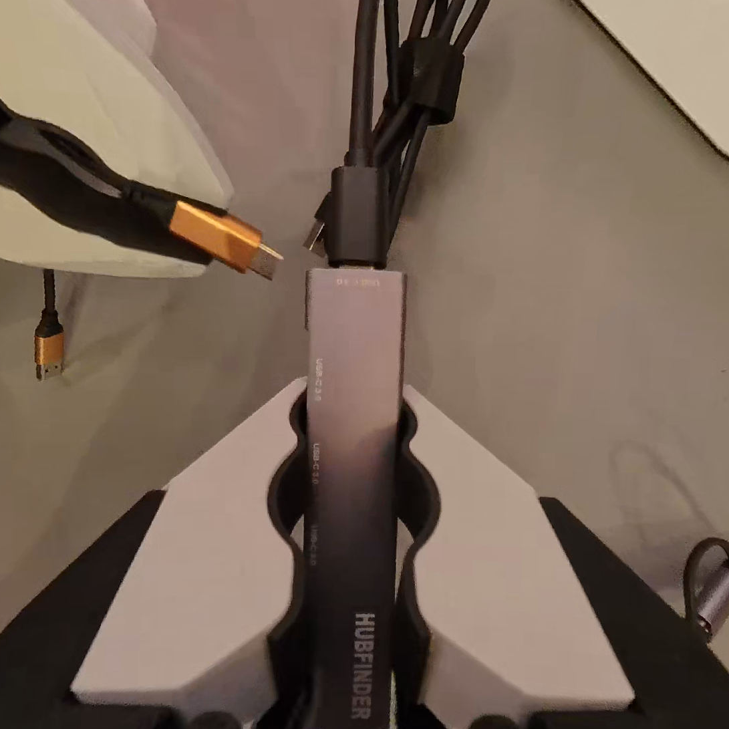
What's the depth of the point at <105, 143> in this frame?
Approximately 4.6 in
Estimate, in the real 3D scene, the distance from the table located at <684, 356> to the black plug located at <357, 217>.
Approximately 5.7 in
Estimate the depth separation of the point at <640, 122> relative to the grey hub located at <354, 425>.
Approximately 4.3 in
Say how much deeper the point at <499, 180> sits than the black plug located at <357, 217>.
Approximately 4.6 in
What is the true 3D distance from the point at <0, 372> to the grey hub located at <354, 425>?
Approximately 11.4 in
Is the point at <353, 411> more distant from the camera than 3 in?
Yes
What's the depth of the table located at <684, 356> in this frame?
Approximately 7.9 in
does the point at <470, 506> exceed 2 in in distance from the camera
Yes
